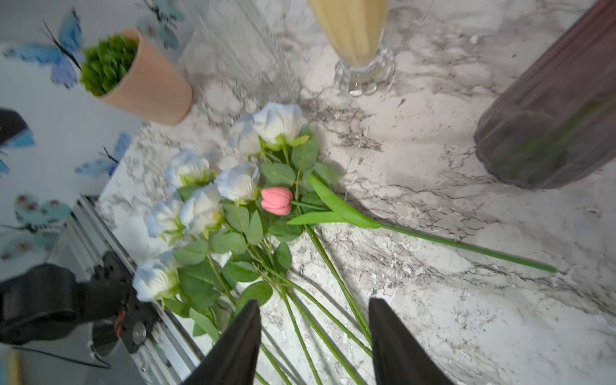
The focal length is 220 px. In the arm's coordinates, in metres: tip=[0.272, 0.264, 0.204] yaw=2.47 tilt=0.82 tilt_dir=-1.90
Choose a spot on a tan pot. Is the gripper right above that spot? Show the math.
Tan pot: pixel (150, 89)
Spot straight below the gripper: (363, 281)
Error right in the picture: about -0.333 m
Error up in the picture: about 0.284 m
Picture right, in the arm's axes = (cos(yaw), sin(yaw)) = (cos(2.47), sin(2.47)) = (-0.783, 0.622)
Picture up, in the arm's axes = (-sin(yaw), cos(yaw)) = (-0.622, -0.783)
Move = error right * picture right + error up * picture up = -0.333 * (-0.783, 0.622) + 0.284 * (-0.622, -0.783) = (0.084, -0.429) m
New position = tip + move = (0.272, 0.264) + (0.084, -0.429) = (0.356, -0.165) m
Length of the move = sqrt(0.084^2 + (-0.429)^2) = 0.437 m
Lined up (within 0.02 m)? 0.437 >= 0.02, so no
